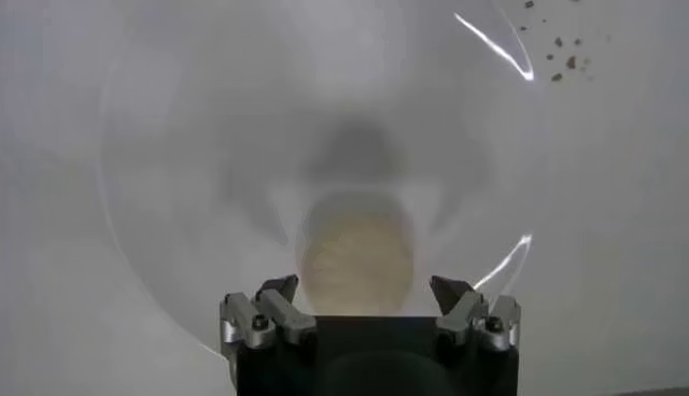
1. Give me the depth of the plate located at (193,161).
250 mm
